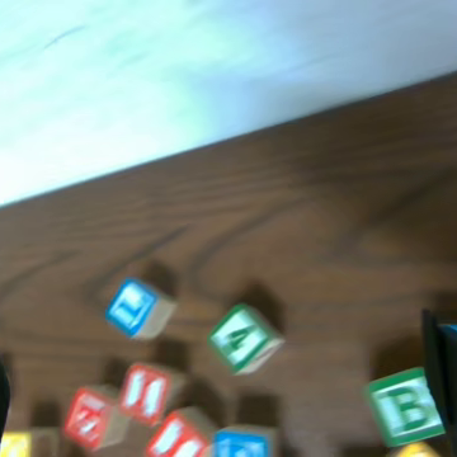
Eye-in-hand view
Prompt: Is the blue-faced cube at (140, 310) less than 7 cm in width?
A) No
B) Yes
Response: B) Yes

Prompt: Does the blue-faced cube at (140, 310) need to be pushed right or left to be horizontally centred in the photo?
A) right
B) left
Response: A) right

Prompt: right or left: to end up in the horizontal centre of the frame, which way does the wooden cube at (95, 427) move?
A) right
B) left
Response: A) right

Prompt: Determine whether the blue-faced cube at (140, 310) is down or up from the wooden cube at (95, 427) in the image.
A) up
B) down
Response: A) up

